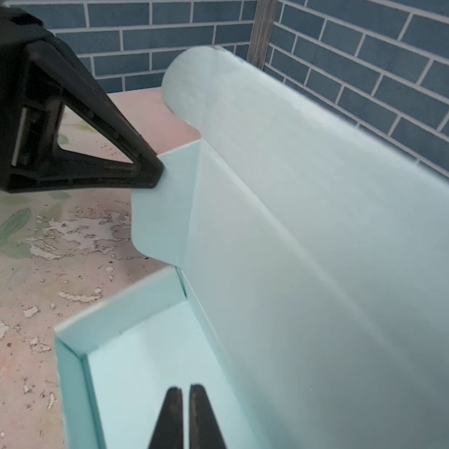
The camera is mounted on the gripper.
The finished teal box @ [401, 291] is located 7.1cm from the end effector's fingertips.
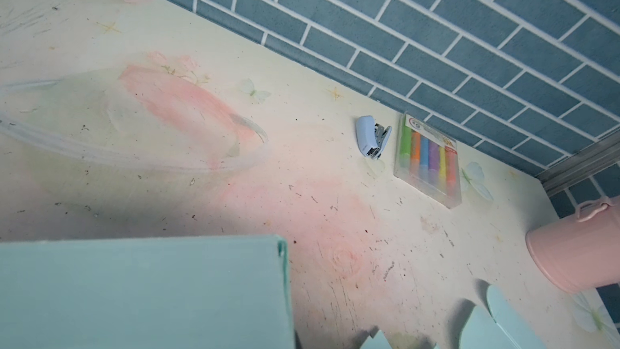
The small blue stapler is located 34.4cm from the end effector's fingertips.
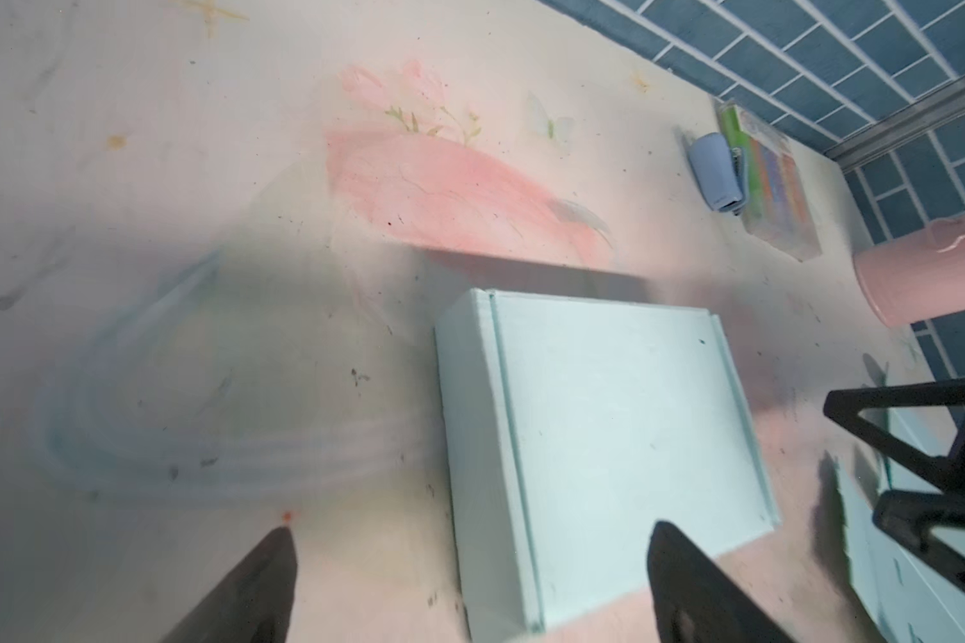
The small blue stapler is located 36.9cm from the end effector's fingertips.
